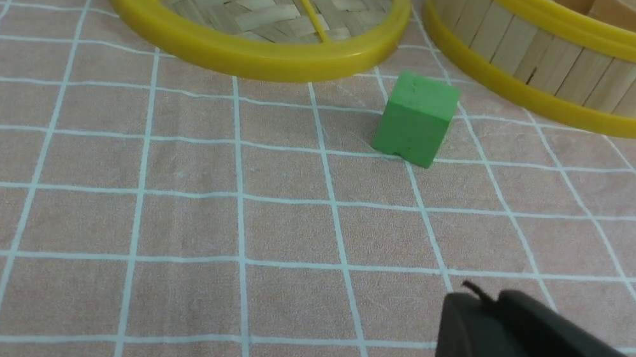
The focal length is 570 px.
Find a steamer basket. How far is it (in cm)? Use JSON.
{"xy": [292, 18], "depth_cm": 36.9}
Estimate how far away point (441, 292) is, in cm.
26.1
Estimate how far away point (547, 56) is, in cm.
35.8
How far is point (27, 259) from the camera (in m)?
0.24
